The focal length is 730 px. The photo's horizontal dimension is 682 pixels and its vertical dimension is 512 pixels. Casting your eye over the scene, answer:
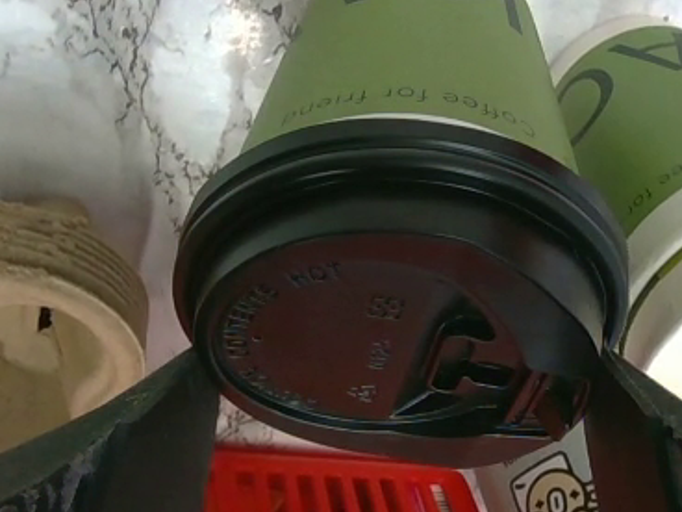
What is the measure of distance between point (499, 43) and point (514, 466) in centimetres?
25.5

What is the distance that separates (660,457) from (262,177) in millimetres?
70

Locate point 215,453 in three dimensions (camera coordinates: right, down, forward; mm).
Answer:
(-58, 94, 354)

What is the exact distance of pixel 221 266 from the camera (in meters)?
0.119

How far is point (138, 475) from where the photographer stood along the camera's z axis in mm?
106

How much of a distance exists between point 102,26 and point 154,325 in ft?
0.419

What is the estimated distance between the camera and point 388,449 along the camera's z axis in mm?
145

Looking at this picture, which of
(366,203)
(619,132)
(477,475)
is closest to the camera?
(366,203)

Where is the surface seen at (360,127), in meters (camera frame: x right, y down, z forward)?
(0.003, -0.020, 0.113)

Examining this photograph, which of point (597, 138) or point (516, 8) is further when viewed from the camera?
point (597, 138)

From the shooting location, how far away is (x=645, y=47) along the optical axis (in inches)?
8.38

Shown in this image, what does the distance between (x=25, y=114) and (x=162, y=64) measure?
0.047 m

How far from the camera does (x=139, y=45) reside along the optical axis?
22.9 cm

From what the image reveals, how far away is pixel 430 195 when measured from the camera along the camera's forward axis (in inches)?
4.33

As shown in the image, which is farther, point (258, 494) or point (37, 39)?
point (258, 494)

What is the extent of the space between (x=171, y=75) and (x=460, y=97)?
13.6 centimetres

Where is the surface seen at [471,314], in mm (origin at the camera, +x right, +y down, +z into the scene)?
(21, 9, 115)

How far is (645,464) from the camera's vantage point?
9.7 centimetres

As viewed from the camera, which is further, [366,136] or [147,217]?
[147,217]

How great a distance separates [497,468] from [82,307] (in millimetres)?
232

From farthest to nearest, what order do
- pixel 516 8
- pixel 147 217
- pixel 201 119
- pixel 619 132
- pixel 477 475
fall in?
1. pixel 477 475
2. pixel 147 217
3. pixel 201 119
4. pixel 619 132
5. pixel 516 8

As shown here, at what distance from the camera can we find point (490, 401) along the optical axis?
5.10 inches

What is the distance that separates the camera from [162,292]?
29.7cm
